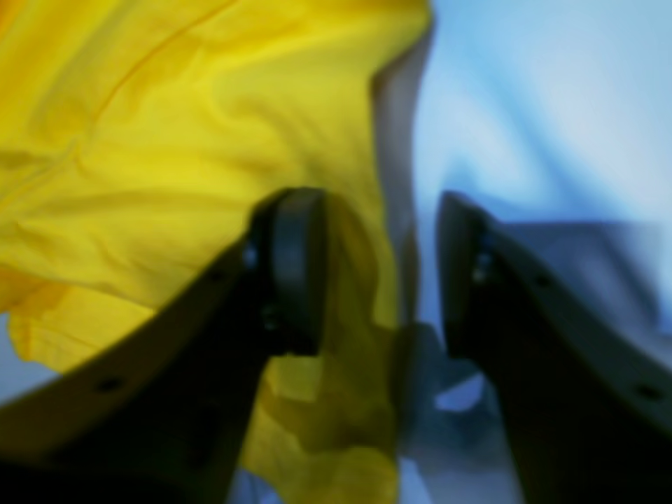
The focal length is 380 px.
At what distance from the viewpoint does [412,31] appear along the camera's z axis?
0.117m

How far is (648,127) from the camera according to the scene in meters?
0.099

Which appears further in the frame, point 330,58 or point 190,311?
point 330,58

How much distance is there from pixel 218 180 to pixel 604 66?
0.408ft

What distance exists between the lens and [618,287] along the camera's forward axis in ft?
0.356

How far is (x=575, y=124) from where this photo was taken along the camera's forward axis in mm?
107

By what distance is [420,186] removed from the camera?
126mm

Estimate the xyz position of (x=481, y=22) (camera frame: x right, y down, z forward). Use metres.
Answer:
(0.044, -0.069, 0.111)

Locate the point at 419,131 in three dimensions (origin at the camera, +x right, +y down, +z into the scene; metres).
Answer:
(0.028, -0.040, 0.125)

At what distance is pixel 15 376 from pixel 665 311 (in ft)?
1.009

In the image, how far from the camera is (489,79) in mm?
114

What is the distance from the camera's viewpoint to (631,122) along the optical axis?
0.331 ft

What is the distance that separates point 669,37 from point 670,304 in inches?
2.95

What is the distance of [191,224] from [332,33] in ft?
0.254

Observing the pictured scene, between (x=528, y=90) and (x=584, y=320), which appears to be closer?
(x=584, y=320)

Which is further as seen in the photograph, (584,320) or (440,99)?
(440,99)

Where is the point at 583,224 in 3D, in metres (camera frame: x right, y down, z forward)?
(0.076, -0.008, 0.110)

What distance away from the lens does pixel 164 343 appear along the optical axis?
0.067 meters

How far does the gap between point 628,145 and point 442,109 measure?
0.182 feet

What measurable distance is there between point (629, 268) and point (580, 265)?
1.3 centimetres

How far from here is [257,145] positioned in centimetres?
12.8
